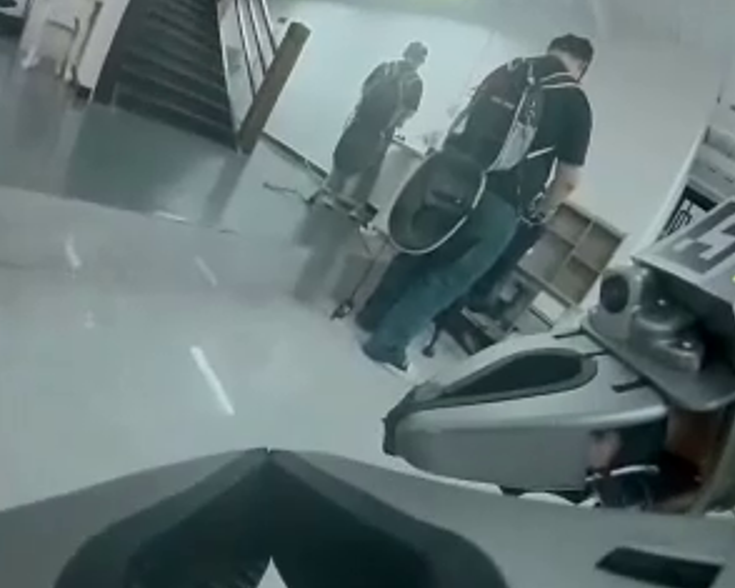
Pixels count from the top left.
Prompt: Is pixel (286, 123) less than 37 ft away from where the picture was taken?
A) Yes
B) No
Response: A

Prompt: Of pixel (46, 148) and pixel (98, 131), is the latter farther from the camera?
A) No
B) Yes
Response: B

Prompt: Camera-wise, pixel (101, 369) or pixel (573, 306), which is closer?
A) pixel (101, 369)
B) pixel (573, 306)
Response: A

